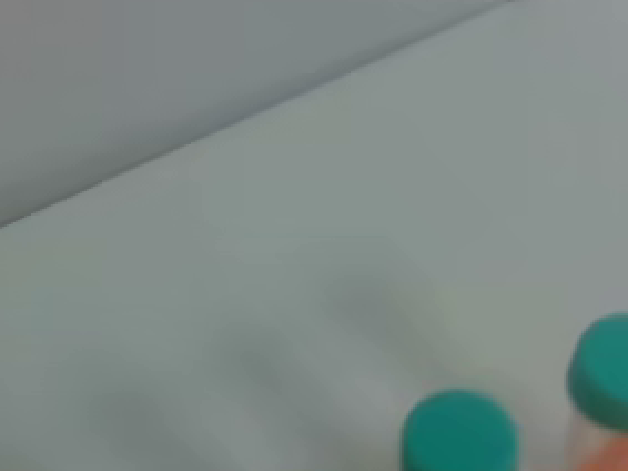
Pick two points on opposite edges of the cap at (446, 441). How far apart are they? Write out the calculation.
Physical span ≈ 2.0 cm
Opposite edges: (402, 433), (517, 454)
Apparent span = √((517 - 402)² + (454 - 433)²) = 117 px
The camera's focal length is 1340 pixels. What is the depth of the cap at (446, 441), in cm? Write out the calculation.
Depth = focal length · physical span / apparent span = 1340 · 2.0 / 117 = 22.9 cm
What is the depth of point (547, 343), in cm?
39.5
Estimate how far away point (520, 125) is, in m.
0.45
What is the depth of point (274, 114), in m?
0.46
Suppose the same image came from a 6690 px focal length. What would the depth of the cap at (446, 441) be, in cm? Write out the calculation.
Depth = focal length · physical span / apparent span = 6690 · 2.0 / 117 = 114.4 cm
